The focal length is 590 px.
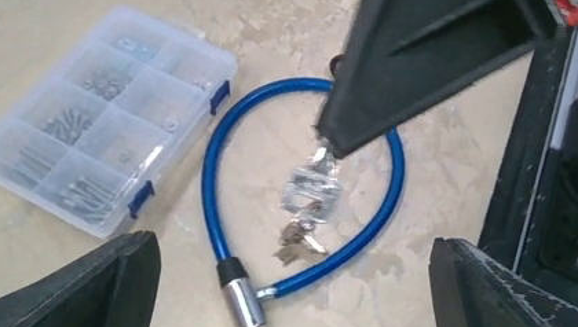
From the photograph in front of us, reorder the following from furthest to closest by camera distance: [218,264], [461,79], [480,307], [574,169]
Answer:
[574,169] → [218,264] → [461,79] → [480,307]

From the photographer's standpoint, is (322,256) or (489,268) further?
(322,256)

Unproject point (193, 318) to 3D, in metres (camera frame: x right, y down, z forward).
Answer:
(-0.072, 0.118, 0.457)

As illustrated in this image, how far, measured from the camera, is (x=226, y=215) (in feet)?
1.65

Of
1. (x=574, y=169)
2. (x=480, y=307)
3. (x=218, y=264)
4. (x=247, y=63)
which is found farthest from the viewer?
(x=247, y=63)

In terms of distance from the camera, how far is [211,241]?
1.567 feet

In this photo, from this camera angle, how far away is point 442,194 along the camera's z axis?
52.8 centimetres

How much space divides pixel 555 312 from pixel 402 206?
0.43m

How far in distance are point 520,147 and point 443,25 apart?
1.303ft

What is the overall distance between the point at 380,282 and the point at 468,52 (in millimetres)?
308

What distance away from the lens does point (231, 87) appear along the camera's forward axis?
57.6 centimetres

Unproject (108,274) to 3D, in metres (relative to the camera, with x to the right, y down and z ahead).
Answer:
(-0.035, 0.021, 0.117)

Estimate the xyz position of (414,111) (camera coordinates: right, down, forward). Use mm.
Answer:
(44, -18, 202)

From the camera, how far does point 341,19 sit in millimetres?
634

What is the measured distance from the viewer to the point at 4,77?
1.856ft

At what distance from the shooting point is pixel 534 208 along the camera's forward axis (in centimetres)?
52.2

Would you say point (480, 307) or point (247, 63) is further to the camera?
point (247, 63)

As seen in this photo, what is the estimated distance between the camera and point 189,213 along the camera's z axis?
1.650ft

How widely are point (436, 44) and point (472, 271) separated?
0.367 ft

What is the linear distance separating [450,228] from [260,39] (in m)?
0.27

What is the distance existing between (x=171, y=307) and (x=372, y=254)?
0.17 metres

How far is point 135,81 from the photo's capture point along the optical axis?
1.706 ft

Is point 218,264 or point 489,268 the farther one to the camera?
point 218,264
